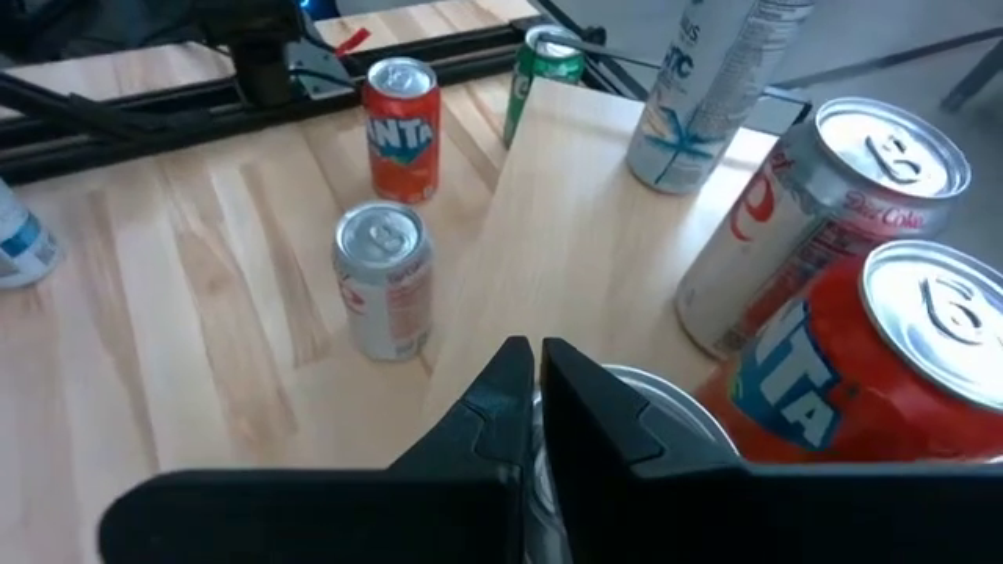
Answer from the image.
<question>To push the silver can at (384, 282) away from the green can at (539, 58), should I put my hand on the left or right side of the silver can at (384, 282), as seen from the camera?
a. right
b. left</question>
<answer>a.</answer>
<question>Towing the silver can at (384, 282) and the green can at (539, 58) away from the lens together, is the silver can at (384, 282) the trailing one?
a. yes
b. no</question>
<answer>a.</answer>
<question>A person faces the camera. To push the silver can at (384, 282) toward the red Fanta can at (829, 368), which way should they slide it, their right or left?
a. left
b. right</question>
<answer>a.</answer>
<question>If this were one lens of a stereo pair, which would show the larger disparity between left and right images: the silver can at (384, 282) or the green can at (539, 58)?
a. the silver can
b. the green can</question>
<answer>a.</answer>
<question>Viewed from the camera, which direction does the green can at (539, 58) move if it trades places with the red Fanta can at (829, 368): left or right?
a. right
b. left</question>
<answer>a.</answer>
